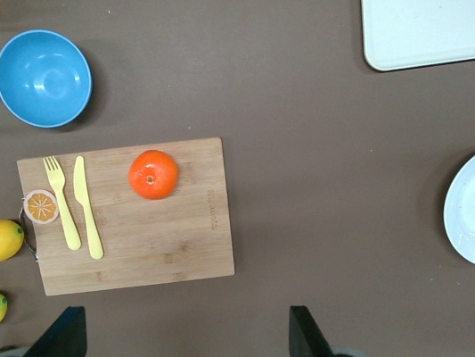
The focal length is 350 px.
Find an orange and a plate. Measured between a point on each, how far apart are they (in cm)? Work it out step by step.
Orange: at (152, 172), depth ≈ 50.5 cm
Plate: at (468, 211), depth ≈ 59.8 cm
Offset across the image ≈ 53.9 cm
Depth offset = 59.8 - 50.5 = 9.3 cm
Total distance = √(offset across the image² + depth offset²) = √(53.9² + 9.3²) = 54.7 cm
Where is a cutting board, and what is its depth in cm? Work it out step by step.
Location: (175, 237)
Edges: (33, 227), (227, 206)
Span in pixels = √((227 - 33)² + (227 - 206)²) = 195 px
True span ≈ 32.3 cm
Depth = focal length · true span / span in pixels = 350 · 32.3 / 195 = 58.0 cm
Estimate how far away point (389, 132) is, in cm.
57.6
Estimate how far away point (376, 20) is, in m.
0.543
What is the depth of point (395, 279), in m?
0.622
